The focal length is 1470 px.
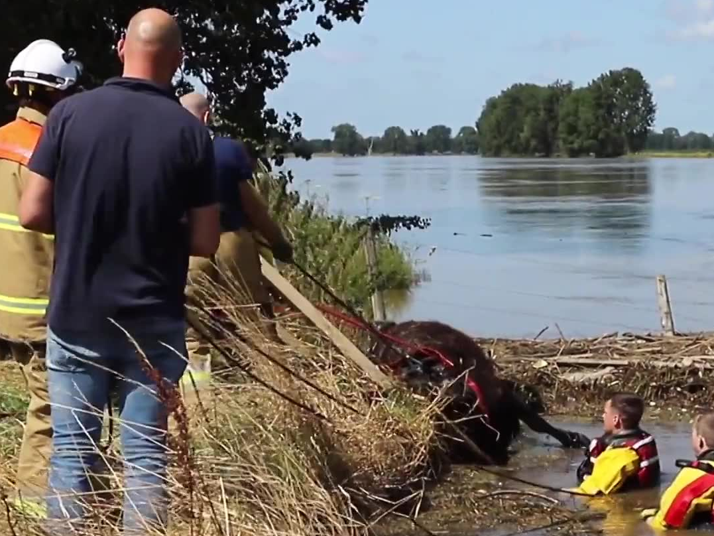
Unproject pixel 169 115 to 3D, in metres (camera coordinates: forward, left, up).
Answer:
(4.45, 0.56, 0.46)

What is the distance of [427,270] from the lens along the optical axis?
26462mm

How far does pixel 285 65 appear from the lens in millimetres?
17200

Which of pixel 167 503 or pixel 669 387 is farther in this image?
pixel 669 387

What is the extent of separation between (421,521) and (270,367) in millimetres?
1092

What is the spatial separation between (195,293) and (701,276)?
2017 centimetres

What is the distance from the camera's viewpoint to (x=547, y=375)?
1094 centimetres

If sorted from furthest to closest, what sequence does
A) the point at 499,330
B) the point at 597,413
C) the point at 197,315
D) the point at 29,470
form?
the point at 499,330 → the point at 597,413 → the point at 197,315 → the point at 29,470

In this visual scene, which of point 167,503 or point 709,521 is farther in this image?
point 709,521

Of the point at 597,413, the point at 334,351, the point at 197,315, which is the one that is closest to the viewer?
the point at 197,315

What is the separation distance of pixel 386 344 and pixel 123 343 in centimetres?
436

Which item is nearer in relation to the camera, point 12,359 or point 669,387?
point 12,359

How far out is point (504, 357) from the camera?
11.5 m

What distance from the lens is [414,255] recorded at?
87.3 feet

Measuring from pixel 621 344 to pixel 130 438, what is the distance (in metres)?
7.82

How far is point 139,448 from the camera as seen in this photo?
4447 millimetres

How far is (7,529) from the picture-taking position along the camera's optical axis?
3904 mm

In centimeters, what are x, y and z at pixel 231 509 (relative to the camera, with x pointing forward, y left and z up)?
(423, 36, -69)

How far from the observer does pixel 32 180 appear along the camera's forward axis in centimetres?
450

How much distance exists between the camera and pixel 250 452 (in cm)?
566

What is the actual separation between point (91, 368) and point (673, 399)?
6870 mm

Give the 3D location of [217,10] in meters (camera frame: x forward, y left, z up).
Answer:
(16.34, 1.53, 2.82)

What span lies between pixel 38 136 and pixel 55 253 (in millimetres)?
920
